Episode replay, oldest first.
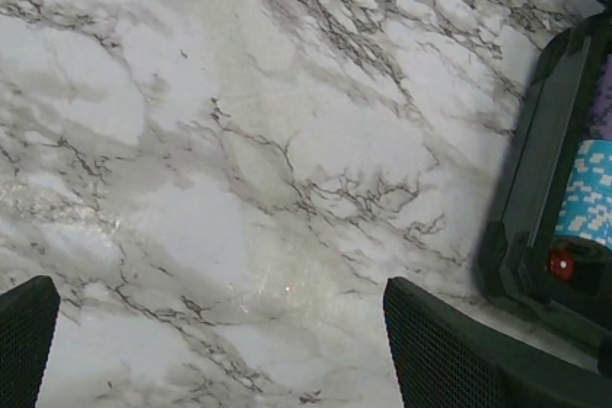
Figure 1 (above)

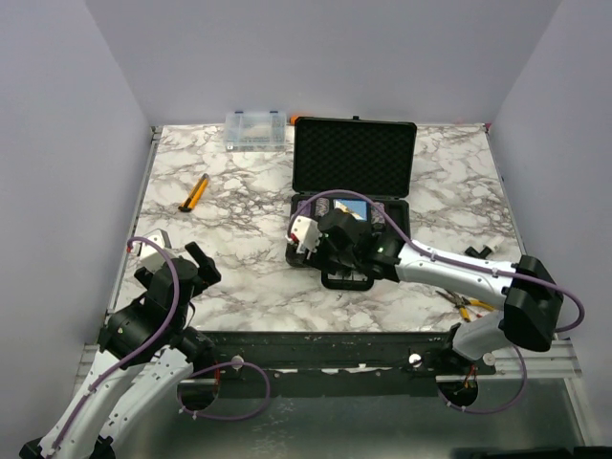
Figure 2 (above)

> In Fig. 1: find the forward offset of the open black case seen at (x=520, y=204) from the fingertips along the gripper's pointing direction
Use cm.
For the fingertips to be even with the open black case seen at (x=520, y=204), the arm must advance 15.6 centimetres.
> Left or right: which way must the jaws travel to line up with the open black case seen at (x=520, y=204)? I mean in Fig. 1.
To reach the open black case seen at (x=520, y=204), the hand has to go right.
